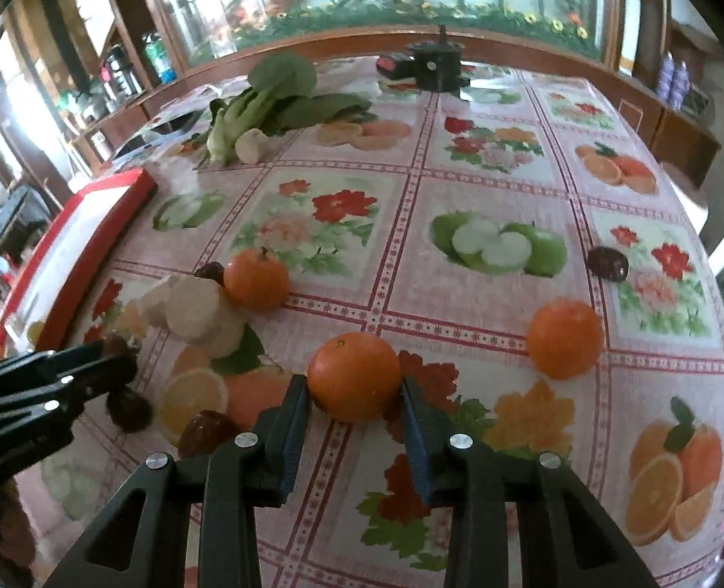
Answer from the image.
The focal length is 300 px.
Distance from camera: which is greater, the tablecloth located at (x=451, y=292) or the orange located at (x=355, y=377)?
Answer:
The tablecloth
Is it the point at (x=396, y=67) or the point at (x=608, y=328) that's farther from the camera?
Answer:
The point at (x=396, y=67)
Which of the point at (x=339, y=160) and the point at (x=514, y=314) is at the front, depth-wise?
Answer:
The point at (x=514, y=314)
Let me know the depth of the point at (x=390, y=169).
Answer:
~21.2 centimeters
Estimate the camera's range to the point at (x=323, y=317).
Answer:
~15.1 centimeters
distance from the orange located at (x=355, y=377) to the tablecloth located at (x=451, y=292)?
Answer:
~7.4 centimeters
